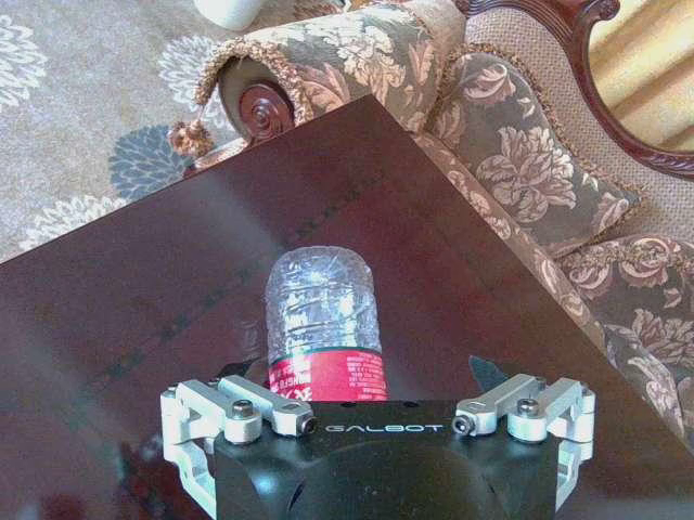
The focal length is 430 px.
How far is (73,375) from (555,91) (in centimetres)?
145.5

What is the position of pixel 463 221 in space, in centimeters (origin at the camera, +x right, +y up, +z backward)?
(11.5, 4.4, -42.6)

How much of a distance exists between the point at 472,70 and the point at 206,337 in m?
1.191

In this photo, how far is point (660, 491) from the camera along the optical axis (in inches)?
15.59

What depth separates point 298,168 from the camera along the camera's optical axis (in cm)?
34.2

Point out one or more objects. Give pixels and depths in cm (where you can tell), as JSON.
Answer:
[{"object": "white pot", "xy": [228, 10]}, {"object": "bottle", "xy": [322, 315], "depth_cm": 21.6}]

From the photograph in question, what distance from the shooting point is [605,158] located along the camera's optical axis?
131.4 cm

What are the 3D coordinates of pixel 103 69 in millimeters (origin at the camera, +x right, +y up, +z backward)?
(-739, 591, -1278)

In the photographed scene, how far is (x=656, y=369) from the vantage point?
3.855 feet

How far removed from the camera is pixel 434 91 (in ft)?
3.910

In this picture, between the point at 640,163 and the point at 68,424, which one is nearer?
the point at 68,424

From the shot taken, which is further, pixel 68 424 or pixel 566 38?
pixel 566 38

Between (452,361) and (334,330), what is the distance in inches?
6.06

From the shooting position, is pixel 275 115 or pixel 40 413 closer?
pixel 40 413

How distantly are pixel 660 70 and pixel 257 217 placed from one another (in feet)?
6.388

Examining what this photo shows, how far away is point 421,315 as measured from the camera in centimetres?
33.8

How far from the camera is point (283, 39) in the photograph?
76.6 centimetres

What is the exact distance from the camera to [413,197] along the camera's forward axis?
0.402 metres
